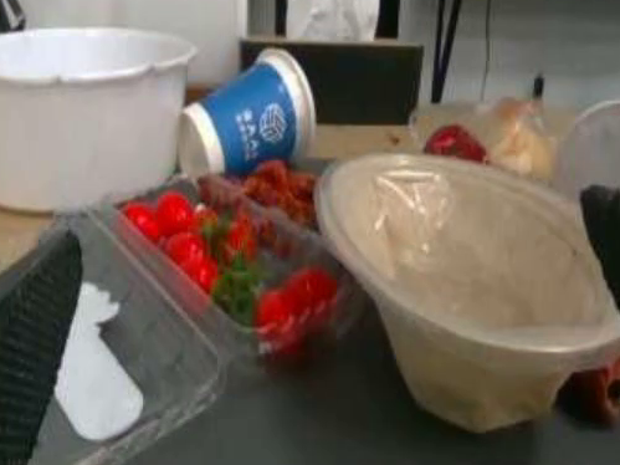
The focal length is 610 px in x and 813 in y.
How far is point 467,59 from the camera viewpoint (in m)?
2.95

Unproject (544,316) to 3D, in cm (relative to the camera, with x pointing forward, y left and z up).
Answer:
(30.3, -11.4, -3.0)

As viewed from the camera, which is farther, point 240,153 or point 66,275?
point 240,153

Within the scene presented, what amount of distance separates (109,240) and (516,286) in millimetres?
245

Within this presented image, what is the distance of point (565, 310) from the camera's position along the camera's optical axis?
0.29 metres

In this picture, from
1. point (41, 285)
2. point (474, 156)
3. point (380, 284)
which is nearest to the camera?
point (41, 285)

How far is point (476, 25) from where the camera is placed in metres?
2.92

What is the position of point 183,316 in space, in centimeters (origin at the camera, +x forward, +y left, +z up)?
(31.8, 6.6, -3.3)

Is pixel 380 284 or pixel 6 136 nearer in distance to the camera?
pixel 380 284

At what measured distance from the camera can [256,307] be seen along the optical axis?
13.30 inches

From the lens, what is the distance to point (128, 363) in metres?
0.31

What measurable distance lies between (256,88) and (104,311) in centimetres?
24.5

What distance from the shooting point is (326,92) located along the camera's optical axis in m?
0.73

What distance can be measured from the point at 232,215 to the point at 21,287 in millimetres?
362

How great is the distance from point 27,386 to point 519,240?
31.1 cm

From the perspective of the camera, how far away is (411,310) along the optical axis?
0.799ft

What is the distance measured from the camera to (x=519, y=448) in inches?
11.43

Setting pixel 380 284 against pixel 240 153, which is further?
pixel 240 153

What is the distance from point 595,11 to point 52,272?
3310 mm

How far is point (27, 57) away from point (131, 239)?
11.99 inches

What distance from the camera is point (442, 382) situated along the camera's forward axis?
0.897 feet

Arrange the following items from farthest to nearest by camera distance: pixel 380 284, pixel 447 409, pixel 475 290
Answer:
pixel 475 290
pixel 447 409
pixel 380 284

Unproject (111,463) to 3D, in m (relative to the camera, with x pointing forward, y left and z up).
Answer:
(0.253, 0.082, -0.072)
